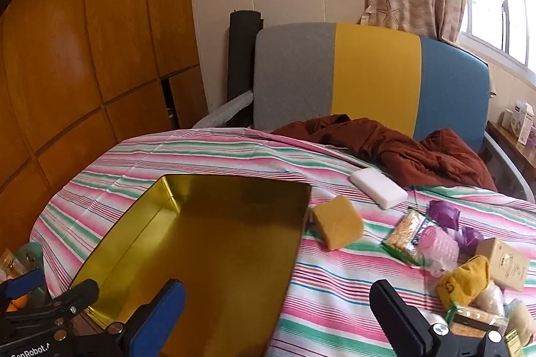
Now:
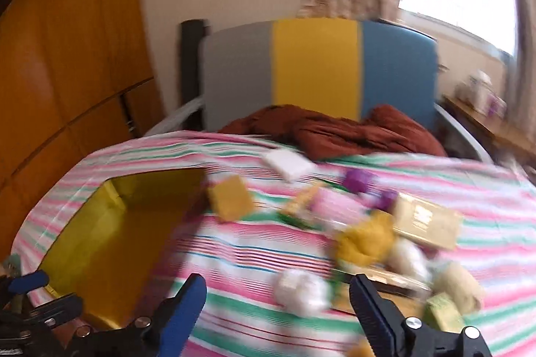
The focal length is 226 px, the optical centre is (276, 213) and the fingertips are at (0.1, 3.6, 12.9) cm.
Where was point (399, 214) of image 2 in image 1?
[489, 256]
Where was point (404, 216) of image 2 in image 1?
[492, 258]
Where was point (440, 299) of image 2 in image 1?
[511, 333]
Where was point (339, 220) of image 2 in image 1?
[446, 258]
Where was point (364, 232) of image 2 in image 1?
[470, 274]
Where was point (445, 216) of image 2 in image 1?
[518, 259]
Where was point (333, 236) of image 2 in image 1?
[438, 274]
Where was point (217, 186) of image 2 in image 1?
[319, 206]
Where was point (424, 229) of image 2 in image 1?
[504, 271]
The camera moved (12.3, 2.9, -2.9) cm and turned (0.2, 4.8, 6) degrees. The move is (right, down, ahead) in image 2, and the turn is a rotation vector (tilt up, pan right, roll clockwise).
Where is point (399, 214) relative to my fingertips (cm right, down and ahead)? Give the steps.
In image 1: (489, 256)
Lens distortion: too large to triangulate
Depth by eye ≈ 24.4 cm
Right of the camera ≈ 14.8 cm
Down from the camera ≈ 0.0 cm
From the fingertips = (right, down, depth) − fingertips = (14.8, 0.0, 24.4) − (0.1, 3.6, 12.9) = (14.7, -3.6, 11.5) cm
Between the fingers? no
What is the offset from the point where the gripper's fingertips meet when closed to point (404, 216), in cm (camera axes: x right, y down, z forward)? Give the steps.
In image 1: (492, 258)
Lens distortion: too large to triangulate
Depth by eye ≈ 24.2 cm
Right of the camera ≈ 15.4 cm
Down from the camera ≈ 0.3 cm
From the fingertips = (right, down, depth) − fingertips = (15.4, 0.3, 24.2) − (0.1, 3.6, 12.9) = (15.3, -3.3, 11.3) cm
Between the fingers? no
